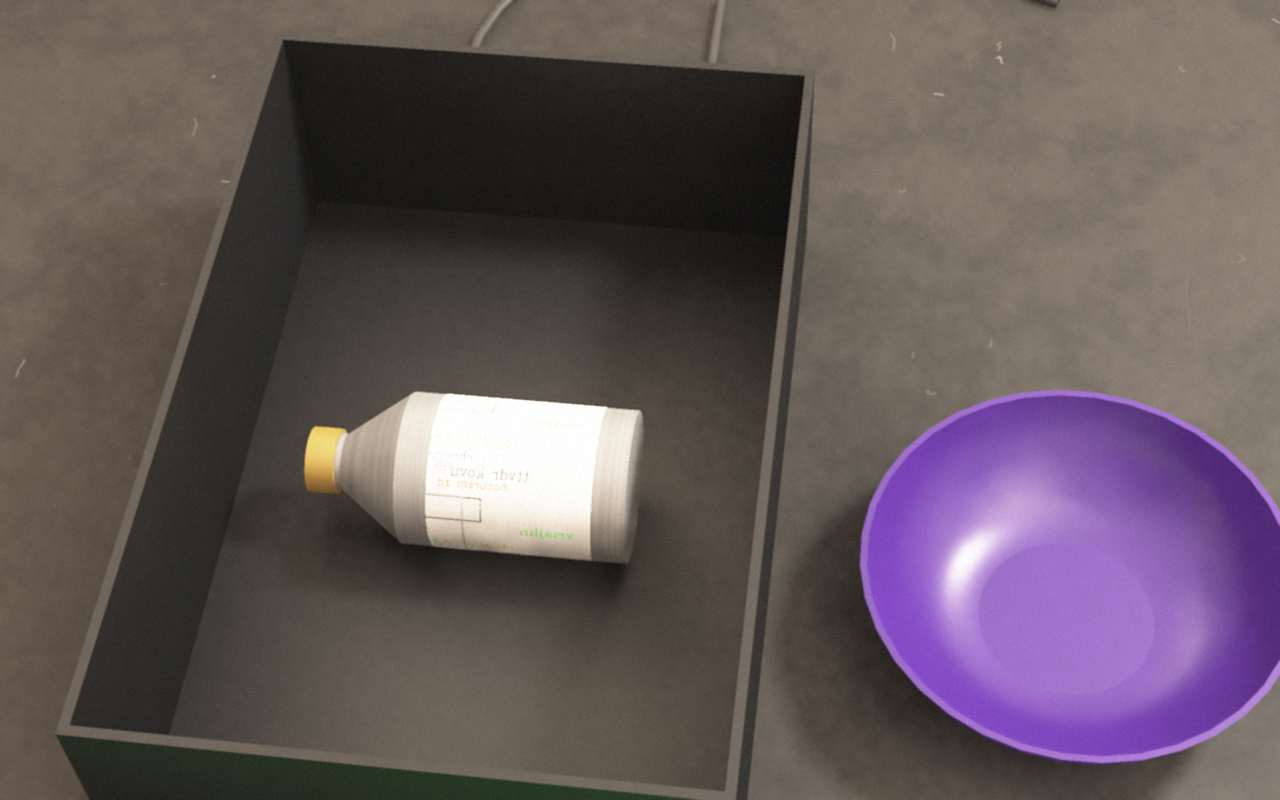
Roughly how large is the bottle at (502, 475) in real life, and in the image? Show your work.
Physical size: about 15.2 cm
Opposite edges: (305, 459), (640, 487)
Size in the image = sqrt((640 - 305)^2 + (487 - 459)^2) = 336 px
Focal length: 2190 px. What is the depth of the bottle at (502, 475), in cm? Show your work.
Distance from the camera = focal length * physical size / size in the image = 2190 * 15.2 / 336 = 99.1 cm
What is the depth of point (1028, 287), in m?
1.103
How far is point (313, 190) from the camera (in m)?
1.135
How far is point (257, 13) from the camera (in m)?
1.237
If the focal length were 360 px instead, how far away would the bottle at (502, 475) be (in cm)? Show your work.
Distance from the camera = focal length * physical size / size in the image = 360 * 15.2 / 336 = 16.3 cm
